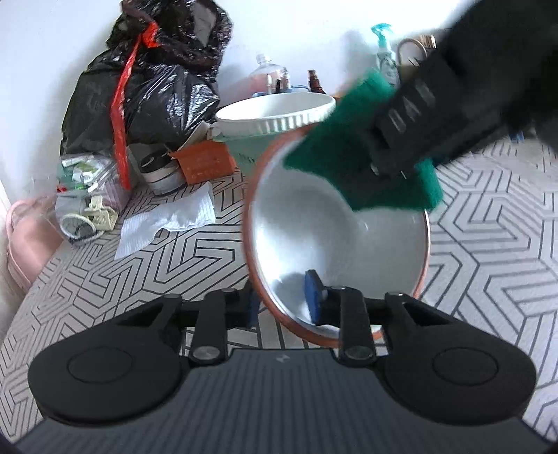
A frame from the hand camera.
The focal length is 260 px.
Question: distance camera the bowl at 314,223
Measure in millimetres. Digits only.
Answer: 148

Question: Of the surface at 320,66 and the surface at 138,325, which has the smaller depth?
Answer: surface at 138,325

Question: How long would a straight line from the surface at 59,236 to the bowl at 314,223 be? Measure in millimetres. Digits only.
Answer: 489

Question: The surface at 399,17 — depth? Measure in millimetres. Digits only.
Answer: 431

Question: Farther one, the surface at 59,236 or the surface at 73,264?
Answer: surface at 59,236

Question: Can you tell me whether the surface at 221,73 or the surface at 166,139 is closer to the camera?
Answer: surface at 166,139

